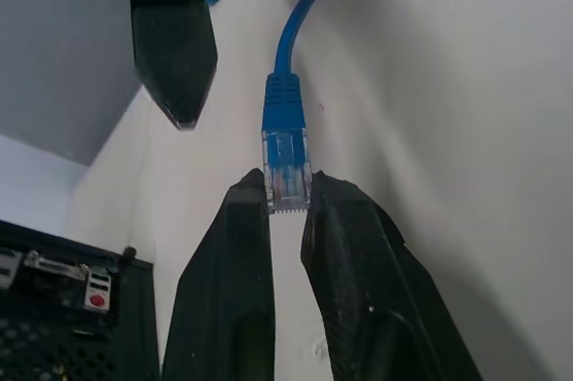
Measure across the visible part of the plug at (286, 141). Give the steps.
True size ≈ 1.0 cm
Endpoints: (263, 143), (307, 140)
Apparent size = √((307 − 263)² + (143 − 140)²) = 44 px
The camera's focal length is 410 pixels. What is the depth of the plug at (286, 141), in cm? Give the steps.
Depth = focal length × true size / apparent size = 410 × 1.0 / 44 = 9.3 cm
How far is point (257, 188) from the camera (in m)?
0.089
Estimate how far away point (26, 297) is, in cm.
22.5
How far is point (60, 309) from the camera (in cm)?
23.0
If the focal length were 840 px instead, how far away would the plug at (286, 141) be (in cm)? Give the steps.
Depth = focal length × true size / apparent size = 840 × 1.0 / 44 = 19.1 cm
